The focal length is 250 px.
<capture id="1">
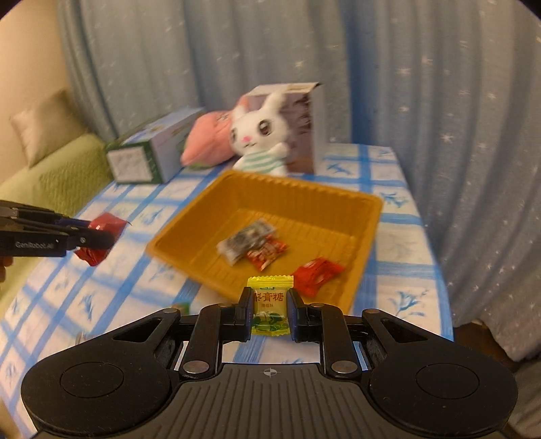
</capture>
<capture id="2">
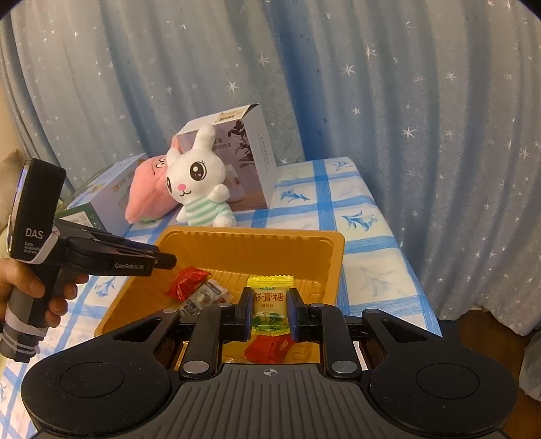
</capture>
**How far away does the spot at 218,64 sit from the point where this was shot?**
0.474 m

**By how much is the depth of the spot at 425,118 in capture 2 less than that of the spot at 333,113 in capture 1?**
0.168 m

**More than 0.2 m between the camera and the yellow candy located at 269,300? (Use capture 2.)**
No

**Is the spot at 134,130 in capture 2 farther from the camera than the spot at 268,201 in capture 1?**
Yes

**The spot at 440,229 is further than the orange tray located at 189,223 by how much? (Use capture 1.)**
0.274 m

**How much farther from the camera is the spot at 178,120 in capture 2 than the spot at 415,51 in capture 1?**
0.274 m

